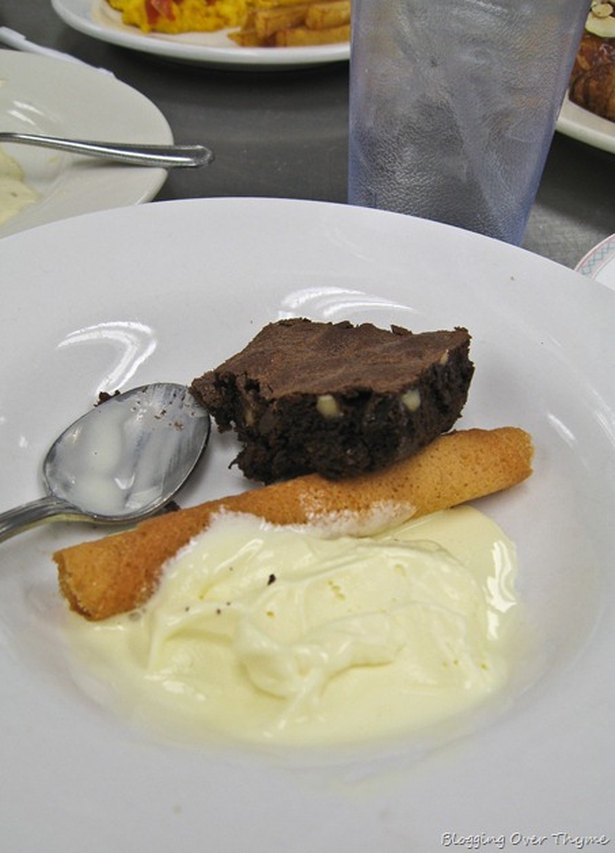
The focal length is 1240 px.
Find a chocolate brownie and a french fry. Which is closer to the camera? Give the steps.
Chocolate brownie: pixel (336, 397), depth ≈ 34.2 cm
French fry: pixel (311, 37), depth ≈ 60.2 cm
Compare the depths: 34.2 < 60.2
Answer: chocolate brownie
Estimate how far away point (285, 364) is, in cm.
36.5
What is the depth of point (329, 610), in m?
0.33
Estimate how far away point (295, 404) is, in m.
0.35
